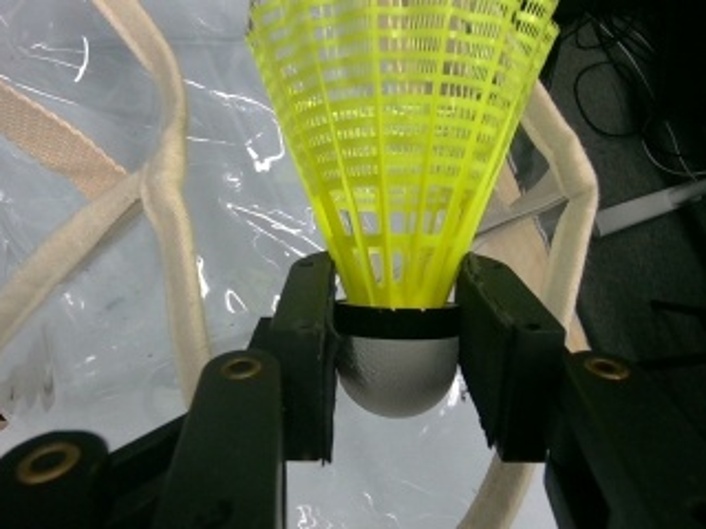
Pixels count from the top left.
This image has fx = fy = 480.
Order the yellow shuttlecock at (402, 133) and the spot at (118, 344) by distance to the camera: which is closest?
the yellow shuttlecock at (402, 133)
Looking at this photo, what's the depth of the spot at (144, 499)?
6.2 cm
Give me the depth of the spot at (634, 221).
135.8 cm
